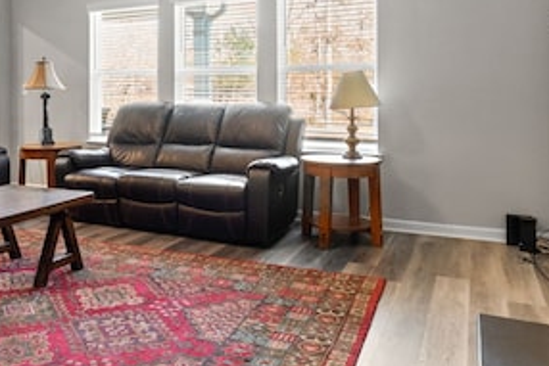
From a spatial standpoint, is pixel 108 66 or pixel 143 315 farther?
pixel 108 66

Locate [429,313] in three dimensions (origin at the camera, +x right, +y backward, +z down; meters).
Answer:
(0.73, -2.76, 0.60)

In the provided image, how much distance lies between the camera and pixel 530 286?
316cm

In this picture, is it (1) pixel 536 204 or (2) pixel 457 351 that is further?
(1) pixel 536 204

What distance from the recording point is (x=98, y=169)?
432 centimetres

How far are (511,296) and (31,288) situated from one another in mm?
2579

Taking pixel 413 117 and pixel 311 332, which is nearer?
pixel 311 332

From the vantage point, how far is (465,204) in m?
4.12

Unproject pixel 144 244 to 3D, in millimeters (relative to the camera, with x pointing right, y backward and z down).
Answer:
(-948, -3776, 418)

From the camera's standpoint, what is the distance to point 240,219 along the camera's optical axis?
146 inches

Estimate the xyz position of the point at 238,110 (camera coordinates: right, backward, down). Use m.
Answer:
(-0.32, -4.44, -0.65)

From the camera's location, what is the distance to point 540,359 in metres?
2.26

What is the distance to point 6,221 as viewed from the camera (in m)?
2.51

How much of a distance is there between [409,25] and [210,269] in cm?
241

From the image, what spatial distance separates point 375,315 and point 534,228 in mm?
1691

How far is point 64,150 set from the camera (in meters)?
4.73

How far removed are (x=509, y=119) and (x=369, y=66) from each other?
109 centimetres

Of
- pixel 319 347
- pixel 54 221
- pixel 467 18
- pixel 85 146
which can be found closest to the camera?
pixel 319 347

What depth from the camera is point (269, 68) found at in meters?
4.50

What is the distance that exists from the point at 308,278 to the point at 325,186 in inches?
34.2

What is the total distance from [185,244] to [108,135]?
5.86 feet

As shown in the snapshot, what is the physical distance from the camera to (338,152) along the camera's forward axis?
14.4 ft

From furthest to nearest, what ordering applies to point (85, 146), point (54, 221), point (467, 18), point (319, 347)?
1. point (85, 146)
2. point (467, 18)
3. point (54, 221)
4. point (319, 347)
